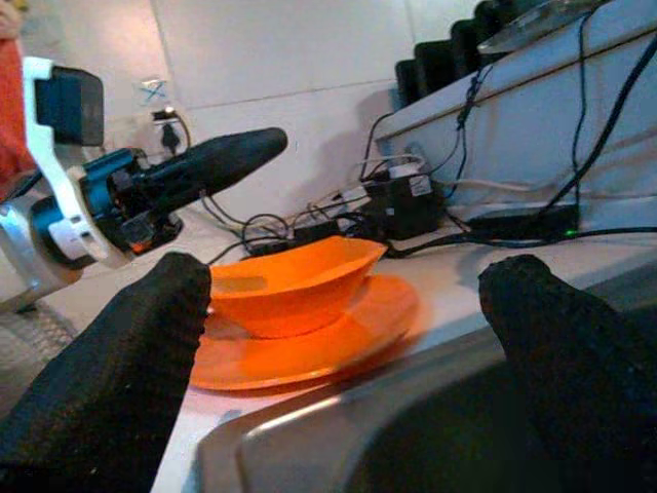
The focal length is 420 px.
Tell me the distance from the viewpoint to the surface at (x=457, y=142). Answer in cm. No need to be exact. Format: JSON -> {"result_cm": 69}
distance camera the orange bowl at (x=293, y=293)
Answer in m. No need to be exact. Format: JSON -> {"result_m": 0.29}
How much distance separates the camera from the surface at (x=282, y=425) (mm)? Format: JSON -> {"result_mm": 229}
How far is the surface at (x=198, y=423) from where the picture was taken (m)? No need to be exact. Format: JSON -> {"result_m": 0.25}
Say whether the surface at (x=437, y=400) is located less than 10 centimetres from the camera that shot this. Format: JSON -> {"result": false}
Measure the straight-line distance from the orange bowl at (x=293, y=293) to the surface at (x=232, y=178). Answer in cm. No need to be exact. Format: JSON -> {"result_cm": 9}
